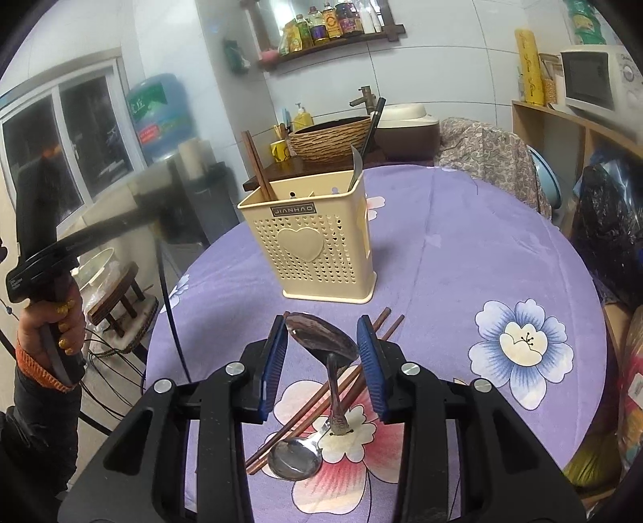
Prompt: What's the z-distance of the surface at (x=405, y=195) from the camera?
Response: The depth is 52.2 centimeters.

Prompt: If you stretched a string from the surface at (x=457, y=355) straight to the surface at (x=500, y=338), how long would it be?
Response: ~5.9 centimeters

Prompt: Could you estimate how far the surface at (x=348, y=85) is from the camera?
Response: Close to 100.9 centimeters.

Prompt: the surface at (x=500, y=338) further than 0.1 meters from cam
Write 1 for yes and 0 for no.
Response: 1

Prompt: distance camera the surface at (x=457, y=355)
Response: Somewhere near 22.0 centimeters.

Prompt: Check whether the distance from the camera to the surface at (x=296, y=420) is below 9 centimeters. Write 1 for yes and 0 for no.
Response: 0

